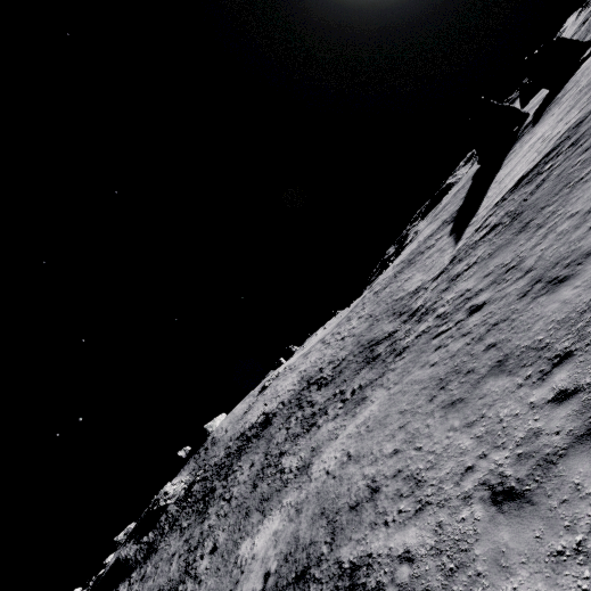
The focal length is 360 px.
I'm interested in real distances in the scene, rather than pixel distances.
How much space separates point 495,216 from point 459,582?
20.1m

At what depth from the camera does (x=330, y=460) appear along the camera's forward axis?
54.8ft

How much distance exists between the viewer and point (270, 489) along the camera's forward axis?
2320 centimetres

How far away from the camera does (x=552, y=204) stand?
559 inches

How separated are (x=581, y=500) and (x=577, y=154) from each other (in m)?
15.9

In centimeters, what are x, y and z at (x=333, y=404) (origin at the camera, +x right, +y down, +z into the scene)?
(246, 728, 2518)

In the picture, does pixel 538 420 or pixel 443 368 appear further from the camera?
pixel 443 368

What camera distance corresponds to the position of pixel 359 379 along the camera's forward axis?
23621 mm

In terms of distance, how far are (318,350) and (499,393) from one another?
132 feet

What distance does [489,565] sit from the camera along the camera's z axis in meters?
5.55

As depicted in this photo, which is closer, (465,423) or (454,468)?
(454,468)

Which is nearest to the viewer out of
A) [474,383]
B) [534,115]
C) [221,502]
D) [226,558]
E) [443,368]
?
[474,383]

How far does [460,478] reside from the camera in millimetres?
7620

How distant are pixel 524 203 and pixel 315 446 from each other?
16732mm

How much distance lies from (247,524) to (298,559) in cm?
1188

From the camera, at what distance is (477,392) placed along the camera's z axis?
31.2 feet

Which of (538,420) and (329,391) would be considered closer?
(538,420)

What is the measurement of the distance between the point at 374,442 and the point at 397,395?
2.19 m

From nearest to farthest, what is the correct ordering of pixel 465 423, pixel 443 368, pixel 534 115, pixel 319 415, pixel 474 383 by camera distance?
pixel 465 423, pixel 474 383, pixel 443 368, pixel 319 415, pixel 534 115

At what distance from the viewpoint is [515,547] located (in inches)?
211

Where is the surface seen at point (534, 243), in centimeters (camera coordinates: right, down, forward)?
(831, -186, 1314)

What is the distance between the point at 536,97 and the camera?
231 ft

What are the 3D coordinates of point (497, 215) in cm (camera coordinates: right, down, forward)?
(1150, -462, 2137)
